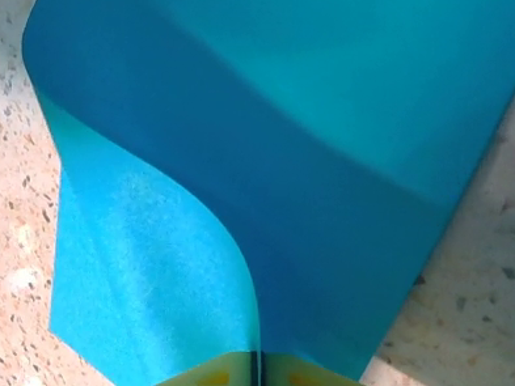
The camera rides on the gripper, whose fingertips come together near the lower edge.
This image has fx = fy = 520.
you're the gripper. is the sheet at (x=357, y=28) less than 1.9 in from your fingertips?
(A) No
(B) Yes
A
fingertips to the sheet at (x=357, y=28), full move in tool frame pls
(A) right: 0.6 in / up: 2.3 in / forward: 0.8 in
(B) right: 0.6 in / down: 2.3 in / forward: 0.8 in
A
